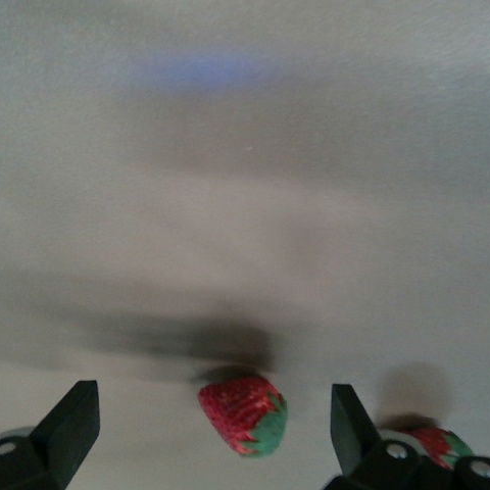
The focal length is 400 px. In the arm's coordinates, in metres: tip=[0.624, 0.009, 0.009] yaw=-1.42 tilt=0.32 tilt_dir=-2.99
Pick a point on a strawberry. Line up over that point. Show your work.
Strawberry: at (243, 407)
Where the gripper would land: (219, 376)
Error right in the picture ≈ 0.010 m
Error up in the picture ≈ -0.005 m
Picture right, in the arm's axes = (cos(yaw), sin(yaw)) = (cos(-1.42), sin(-1.42)) = (0.150, -0.989)
Picture up, in the arm's axes = (-sin(yaw), cos(yaw)) = (0.989, 0.150)
Move = error right × picture right + error up × picture up = 0.010 × (0.150, -0.989) + (-0.005) × (0.989, 0.150) = (-0.003, -0.011) m
Target = tip + move = (0.624, 0.009) + (-0.003, -0.011) = (0.621, -0.002) m
Length of the move = √((-0.003)² + (-0.011)²) = 0.011 m
Already lined up (within 0.02 m)? 0.011 < 0.02, so yes
